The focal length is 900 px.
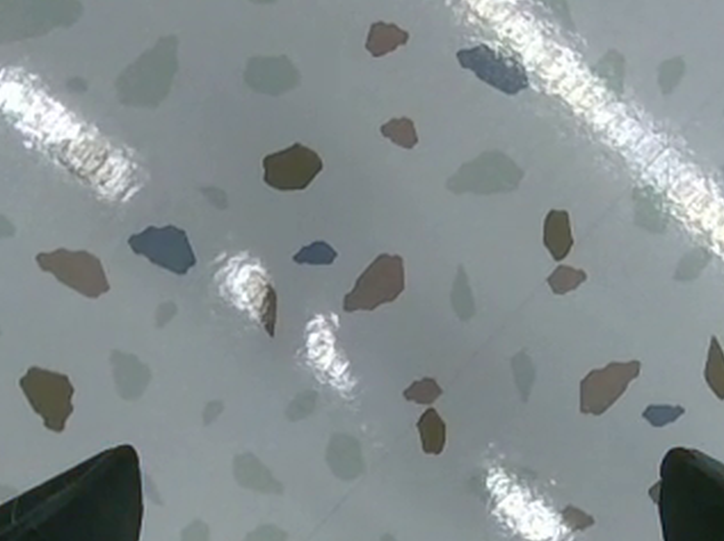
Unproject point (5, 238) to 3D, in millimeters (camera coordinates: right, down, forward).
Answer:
(-99, -8, 258)

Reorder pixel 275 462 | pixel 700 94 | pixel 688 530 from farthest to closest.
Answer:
1. pixel 275 462
2. pixel 700 94
3. pixel 688 530

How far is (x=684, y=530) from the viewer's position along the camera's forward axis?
13.1 centimetres

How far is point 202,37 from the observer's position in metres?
0.246

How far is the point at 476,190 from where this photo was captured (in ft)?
0.815

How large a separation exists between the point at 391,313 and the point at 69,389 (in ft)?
0.317

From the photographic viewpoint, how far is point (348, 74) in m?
0.246

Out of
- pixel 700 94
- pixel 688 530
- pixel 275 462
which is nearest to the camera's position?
pixel 688 530

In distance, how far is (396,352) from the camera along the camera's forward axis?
257 millimetres

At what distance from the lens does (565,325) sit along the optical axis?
253mm

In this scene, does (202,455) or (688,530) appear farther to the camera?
(202,455)

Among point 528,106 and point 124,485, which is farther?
point 528,106

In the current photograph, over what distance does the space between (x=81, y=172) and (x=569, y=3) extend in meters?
0.139

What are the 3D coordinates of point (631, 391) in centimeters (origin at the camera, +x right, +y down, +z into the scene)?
(7.8, 3.5, 25.4)

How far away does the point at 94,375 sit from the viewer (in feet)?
0.861

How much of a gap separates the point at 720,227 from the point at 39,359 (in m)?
0.197

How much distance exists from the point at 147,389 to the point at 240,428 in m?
0.029

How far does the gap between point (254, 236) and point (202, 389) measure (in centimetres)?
4.7

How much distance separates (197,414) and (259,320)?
34 mm

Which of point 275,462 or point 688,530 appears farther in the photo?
point 275,462

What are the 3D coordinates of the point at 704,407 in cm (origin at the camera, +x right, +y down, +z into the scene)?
(10.0, 4.0, 25.4)

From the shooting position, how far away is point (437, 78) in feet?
0.802

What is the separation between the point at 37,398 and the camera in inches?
10.41
